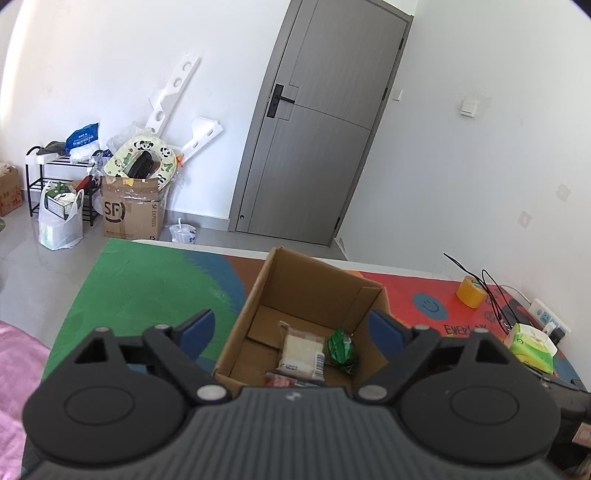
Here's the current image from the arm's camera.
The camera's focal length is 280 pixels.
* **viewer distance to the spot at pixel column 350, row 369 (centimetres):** 31.3
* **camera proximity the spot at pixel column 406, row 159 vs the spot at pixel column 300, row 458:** spot at pixel column 300, row 458
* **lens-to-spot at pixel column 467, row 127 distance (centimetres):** 105.0
